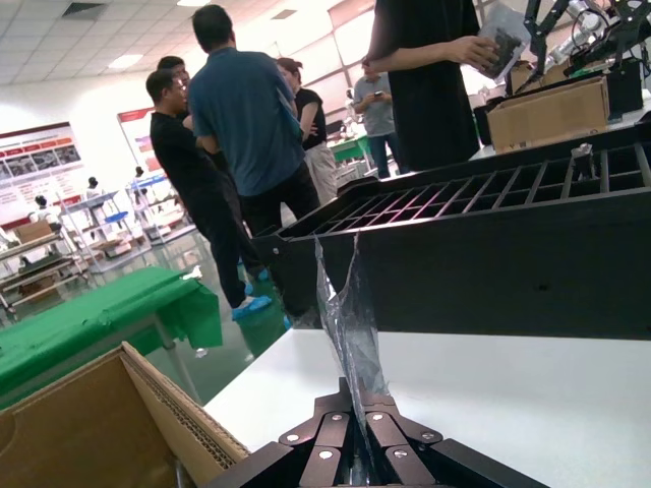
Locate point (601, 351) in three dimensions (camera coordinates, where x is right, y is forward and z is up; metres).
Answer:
(0.276, 0.392, -0.108)

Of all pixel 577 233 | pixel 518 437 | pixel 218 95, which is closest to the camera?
pixel 518 437

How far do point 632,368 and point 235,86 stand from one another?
1.745 m

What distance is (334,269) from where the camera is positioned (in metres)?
0.560

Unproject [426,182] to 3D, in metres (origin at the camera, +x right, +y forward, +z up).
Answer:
(0.196, 0.759, 0.114)

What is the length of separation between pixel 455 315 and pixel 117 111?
825.9cm

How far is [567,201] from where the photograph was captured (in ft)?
1.224

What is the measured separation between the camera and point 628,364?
36.7 centimetres

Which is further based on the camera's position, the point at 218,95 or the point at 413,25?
the point at 218,95

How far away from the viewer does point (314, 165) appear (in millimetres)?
2660

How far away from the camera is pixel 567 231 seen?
0.381 meters

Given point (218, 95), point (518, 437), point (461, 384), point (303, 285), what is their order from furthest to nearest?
point (218, 95) > point (303, 285) > point (461, 384) > point (518, 437)

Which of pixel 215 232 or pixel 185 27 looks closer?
pixel 215 232

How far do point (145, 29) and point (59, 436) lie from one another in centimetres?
774.1

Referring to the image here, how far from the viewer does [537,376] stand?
0.391m

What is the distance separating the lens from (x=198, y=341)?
1.227 metres

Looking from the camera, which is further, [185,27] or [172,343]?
[185,27]

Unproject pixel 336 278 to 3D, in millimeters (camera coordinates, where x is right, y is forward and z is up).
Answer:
(18, 564, -51)

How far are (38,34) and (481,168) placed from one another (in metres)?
7.194

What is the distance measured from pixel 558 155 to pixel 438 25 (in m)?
0.907

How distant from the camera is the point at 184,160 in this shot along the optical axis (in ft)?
7.727

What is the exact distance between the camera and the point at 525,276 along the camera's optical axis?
1.380 ft

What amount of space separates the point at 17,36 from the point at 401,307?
23.975 ft
